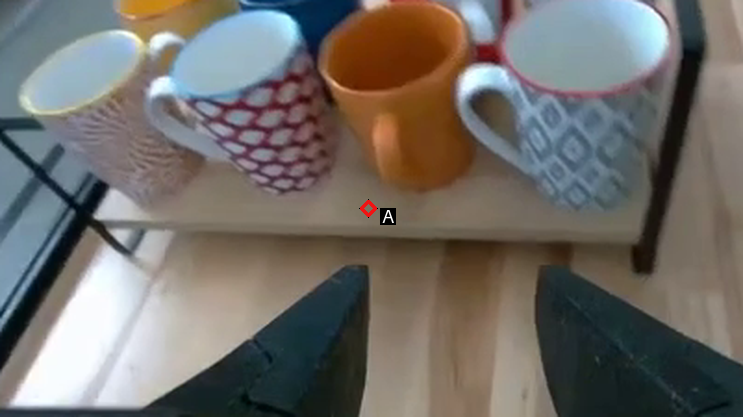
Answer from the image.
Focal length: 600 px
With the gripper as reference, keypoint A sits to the left.
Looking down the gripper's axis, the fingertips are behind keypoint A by 28.4 cm.
